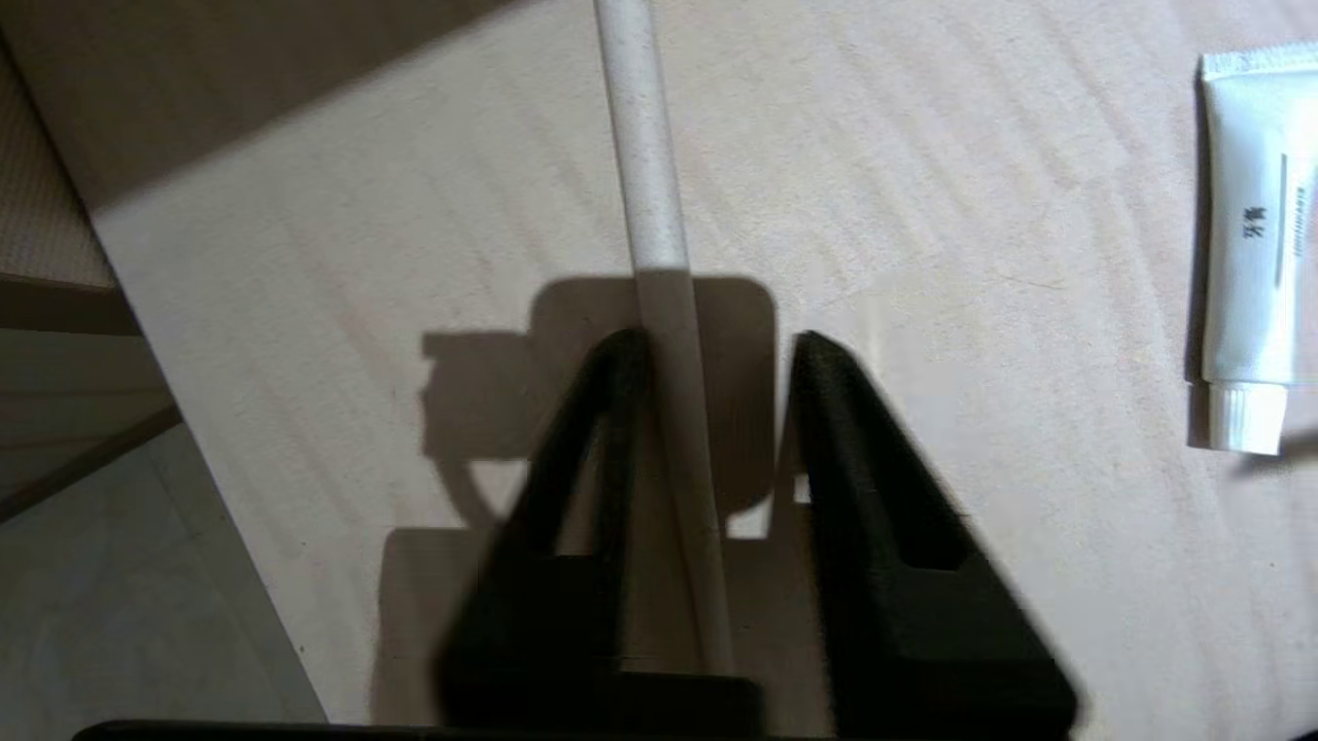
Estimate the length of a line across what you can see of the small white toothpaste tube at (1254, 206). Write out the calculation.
Physical size: about 7.8 cm
Endpoints: (1248, 453), (1259, 48)
Apparent size = sqrt((1259 - 1248)^2 + (453 - 48)^2) = 405 px
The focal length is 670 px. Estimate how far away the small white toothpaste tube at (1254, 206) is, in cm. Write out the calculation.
Depth = focal length * physical size / apparent size = 670 * 7.8 / 405 = 12.9 cm
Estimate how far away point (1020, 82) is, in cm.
13.1
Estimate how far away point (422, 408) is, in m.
0.144
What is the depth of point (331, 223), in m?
0.141
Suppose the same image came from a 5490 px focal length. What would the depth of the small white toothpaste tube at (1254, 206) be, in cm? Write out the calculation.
Depth = focal length * physical size / apparent size = 5490 * 7.8 / 405 = 105.7 cm
